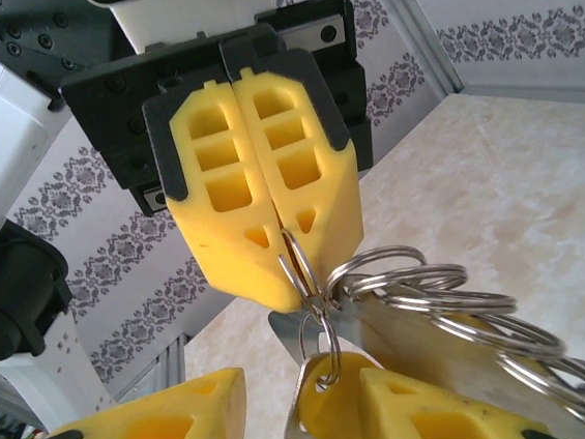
Now determine: the key at (334,401) or the surface at (68,220), which is farther from the camera?
=> The surface at (68,220)
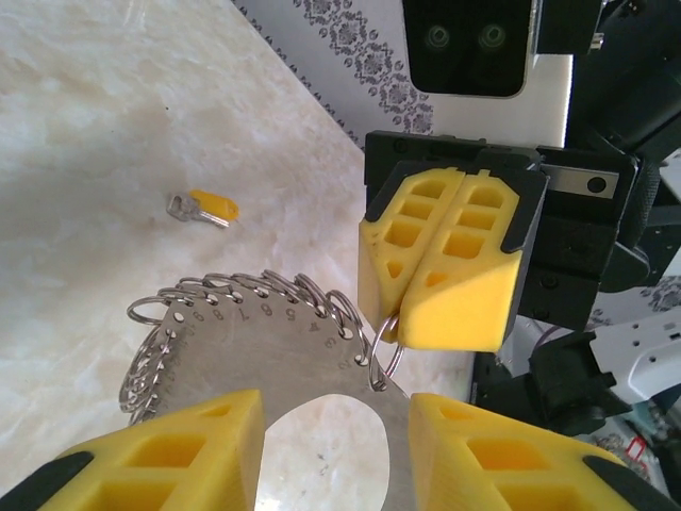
Now determine: the key at (203,208) or the surface at (362,250), which is farther from the camera?
=> The key at (203,208)
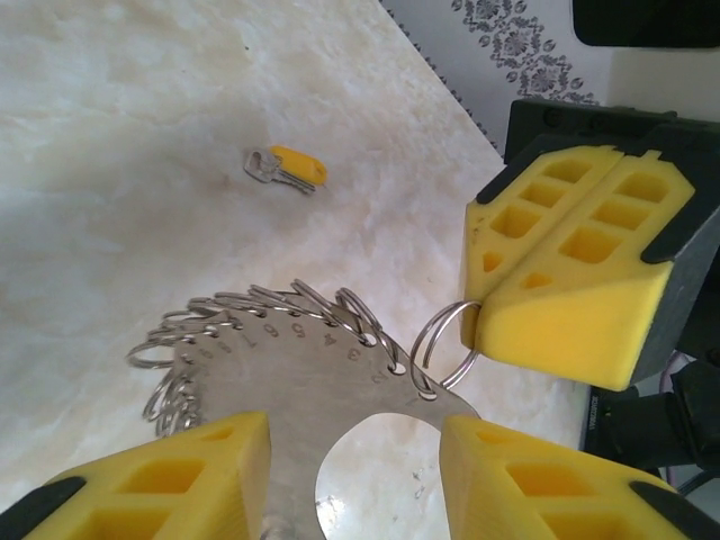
Now determine: the key at (287,169) or the surface at (70,335), which is farther from the camera?
=> The key at (287,169)
